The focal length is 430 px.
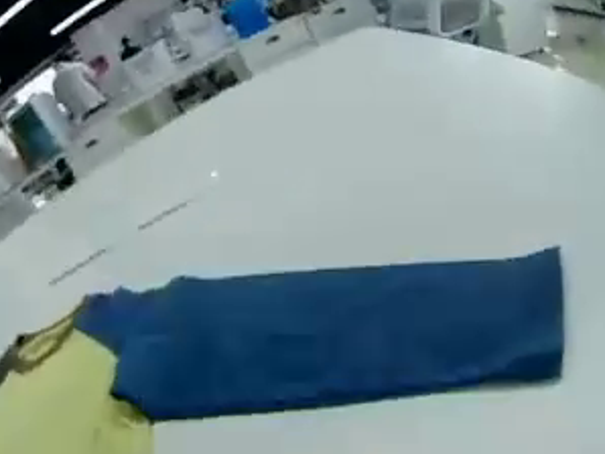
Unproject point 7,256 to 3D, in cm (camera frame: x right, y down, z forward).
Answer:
(-71.6, 4.4, 87.1)

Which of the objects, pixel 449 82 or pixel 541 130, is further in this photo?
pixel 449 82

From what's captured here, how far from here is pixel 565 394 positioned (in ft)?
0.523

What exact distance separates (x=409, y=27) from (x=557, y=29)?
67.88 inches

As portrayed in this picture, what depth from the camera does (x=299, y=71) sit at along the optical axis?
0.876m

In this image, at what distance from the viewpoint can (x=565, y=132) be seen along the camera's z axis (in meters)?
0.320

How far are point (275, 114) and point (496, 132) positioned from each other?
0.398 metres

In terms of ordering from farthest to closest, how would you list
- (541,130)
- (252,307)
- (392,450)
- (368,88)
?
(368,88) > (541,130) > (252,307) > (392,450)

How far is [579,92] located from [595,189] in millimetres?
179

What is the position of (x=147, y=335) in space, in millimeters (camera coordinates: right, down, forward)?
(-126, 86, 324)

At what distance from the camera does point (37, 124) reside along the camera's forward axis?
82.52 inches

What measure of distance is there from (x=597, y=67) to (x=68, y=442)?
9.485 feet

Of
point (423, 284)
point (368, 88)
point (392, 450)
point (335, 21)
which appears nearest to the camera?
point (392, 450)

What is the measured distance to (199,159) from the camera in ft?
2.204

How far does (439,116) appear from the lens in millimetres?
436

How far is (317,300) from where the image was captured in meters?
0.283

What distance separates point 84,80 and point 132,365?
4.499m

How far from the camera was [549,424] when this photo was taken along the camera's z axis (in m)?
0.152

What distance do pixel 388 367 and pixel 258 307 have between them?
117mm

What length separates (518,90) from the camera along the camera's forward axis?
0.416 m

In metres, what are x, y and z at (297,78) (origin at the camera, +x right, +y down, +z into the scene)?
(-0.007, -0.302, 0.830)

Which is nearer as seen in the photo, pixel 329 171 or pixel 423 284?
pixel 423 284

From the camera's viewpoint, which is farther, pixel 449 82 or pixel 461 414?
pixel 449 82
